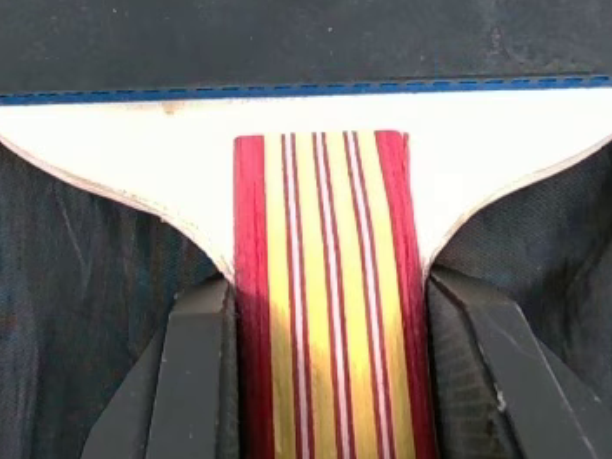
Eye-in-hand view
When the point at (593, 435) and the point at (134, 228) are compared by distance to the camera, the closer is the point at (593, 435).
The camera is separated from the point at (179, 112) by ten centimetres.
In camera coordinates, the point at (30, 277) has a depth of eleven centimetres.
